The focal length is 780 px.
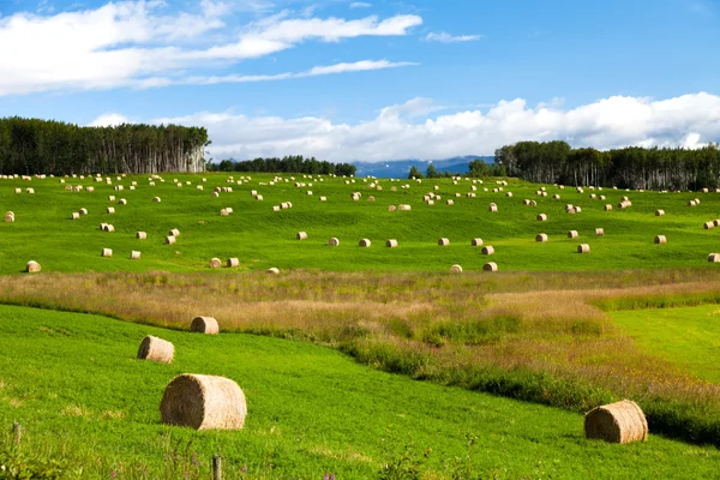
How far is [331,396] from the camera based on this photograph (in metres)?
26.6

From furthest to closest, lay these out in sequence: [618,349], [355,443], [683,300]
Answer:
[683,300] > [618,349] > [355,443]

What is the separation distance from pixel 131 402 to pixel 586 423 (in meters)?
13.3

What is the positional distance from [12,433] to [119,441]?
10.3ft

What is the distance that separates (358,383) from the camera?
29.4 m

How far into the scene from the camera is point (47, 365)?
26.4m

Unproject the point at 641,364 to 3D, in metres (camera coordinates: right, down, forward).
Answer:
(11.66, 5.14, 32.12)

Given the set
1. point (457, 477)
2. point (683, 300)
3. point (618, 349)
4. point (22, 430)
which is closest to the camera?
point (457, 477)

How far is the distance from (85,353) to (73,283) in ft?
65.0

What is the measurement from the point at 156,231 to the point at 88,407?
6049 centimetres

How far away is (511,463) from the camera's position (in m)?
19.3

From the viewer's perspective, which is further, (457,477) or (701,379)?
(701,379)

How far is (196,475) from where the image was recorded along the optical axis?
1333cm

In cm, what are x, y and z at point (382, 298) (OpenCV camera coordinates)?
(136, 358, 4769)

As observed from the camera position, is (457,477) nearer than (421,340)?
Yes

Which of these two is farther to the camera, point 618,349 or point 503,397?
point 618,349

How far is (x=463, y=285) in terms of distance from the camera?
5222cm

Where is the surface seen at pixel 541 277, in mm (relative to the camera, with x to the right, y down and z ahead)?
(12899, 2682, 55031)

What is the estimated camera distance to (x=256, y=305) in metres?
43.3

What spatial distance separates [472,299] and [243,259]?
26.7m

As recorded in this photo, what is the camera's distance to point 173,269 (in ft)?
199

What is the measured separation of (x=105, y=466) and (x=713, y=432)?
1882 cm

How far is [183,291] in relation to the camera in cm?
4812
